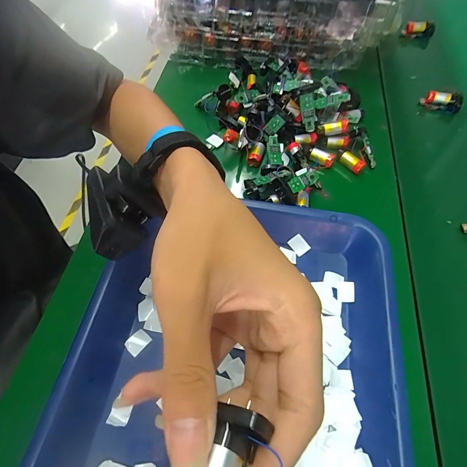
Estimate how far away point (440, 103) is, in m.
0.427
